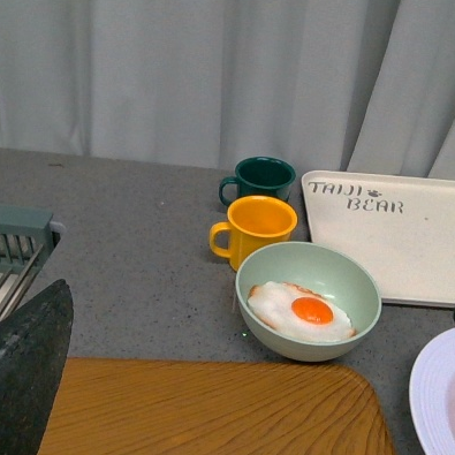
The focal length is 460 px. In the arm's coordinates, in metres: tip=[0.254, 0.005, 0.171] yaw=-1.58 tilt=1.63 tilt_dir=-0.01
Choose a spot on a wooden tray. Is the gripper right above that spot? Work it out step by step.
Wooden tray: at (207, 426)
Spot straight below the gripper: below the image
Error right in the image: about -0.010 m
Error up in the image: about 0.160 m
Image right, in the arm's axes = (cos(yaw), sin(yaw)) = (cos(-1.58), sin(-1.58)) = (-0.009, -1.000)
Image up, in the arm's axes = (-sin(yaw), cos(yaw)) = (1.000, -0.009)
Move = error right * image right + error up * image up = -0.010 * (-0.009, -1.000) + 0.160 * (1.000, -0.009) = (0.160, 0.009) m
Target = tip + move = (0.254, 0.005) + (0.160, 0.009) = (0.414, 0.014) m
Distance to move = sqrt(0.160^2 + 0.009^2) = 0.160 m
Lined up (within 0.02 m)? 0.160 >= 0.02, so no
